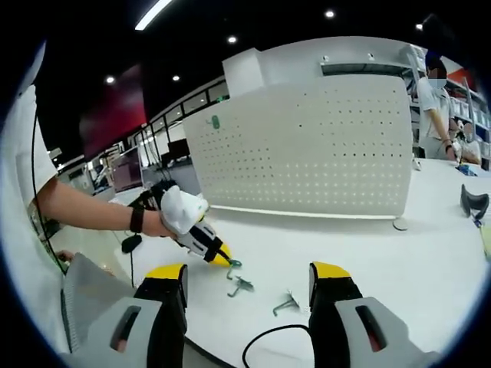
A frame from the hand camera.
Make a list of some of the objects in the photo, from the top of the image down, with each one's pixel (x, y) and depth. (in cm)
green pegboard attachment: [215, 122]; 48.0 cm
white pegboard: [341, 144]; 33.1 cm
black wristband: [136, 220]; 25.6 cm
green pegboard attachment: [234, 264]; 33.1 cm

